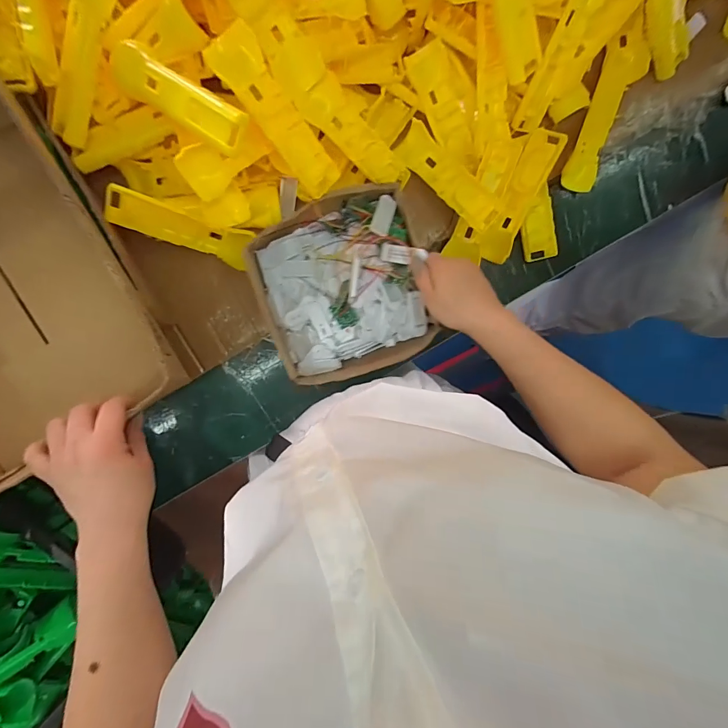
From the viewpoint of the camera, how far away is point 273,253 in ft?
1.61

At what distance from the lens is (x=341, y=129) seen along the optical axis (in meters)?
0.45

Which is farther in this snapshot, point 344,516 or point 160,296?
point 160,296

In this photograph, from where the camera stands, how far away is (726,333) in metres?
0.64

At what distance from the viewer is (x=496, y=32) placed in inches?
17.15

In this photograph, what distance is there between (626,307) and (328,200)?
0.68 metres

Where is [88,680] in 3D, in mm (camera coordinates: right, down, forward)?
(-206, 237, 290)

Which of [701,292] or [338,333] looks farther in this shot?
[701,292]

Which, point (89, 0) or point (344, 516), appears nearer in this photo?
point (344, 516)

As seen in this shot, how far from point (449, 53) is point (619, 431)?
46.2 centimetres

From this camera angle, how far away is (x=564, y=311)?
98.3 centimetres

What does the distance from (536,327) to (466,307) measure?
2.708 ft

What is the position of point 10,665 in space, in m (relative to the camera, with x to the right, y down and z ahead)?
(-0.344, 0.294, 0.377)

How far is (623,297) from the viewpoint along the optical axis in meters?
0.78

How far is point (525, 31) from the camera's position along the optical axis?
42.9 centimetres

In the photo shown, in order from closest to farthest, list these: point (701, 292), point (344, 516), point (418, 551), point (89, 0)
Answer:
point (418, 551)
point (344, 516)
point (89, 0)
point (701, 292)

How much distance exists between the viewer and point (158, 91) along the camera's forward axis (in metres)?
0.39

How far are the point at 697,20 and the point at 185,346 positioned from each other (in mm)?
824

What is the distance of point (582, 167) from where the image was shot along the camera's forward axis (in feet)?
1.74

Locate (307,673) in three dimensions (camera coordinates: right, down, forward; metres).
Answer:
(-0.023, 0.129, 0.162)

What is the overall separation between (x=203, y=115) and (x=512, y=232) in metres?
0.38

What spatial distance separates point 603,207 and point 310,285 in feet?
1.42

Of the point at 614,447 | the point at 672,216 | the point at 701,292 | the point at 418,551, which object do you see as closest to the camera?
the point at 418,551
